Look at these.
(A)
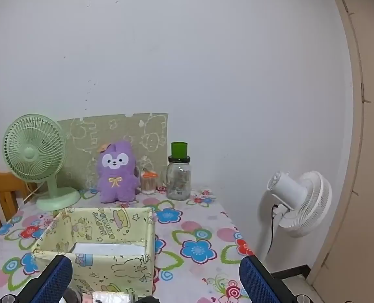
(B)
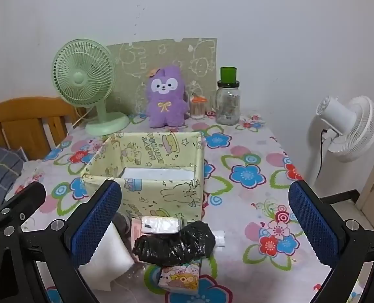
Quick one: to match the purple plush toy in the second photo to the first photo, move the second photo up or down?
down

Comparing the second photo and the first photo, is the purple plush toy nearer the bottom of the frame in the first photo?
yes

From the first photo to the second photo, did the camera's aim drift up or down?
down

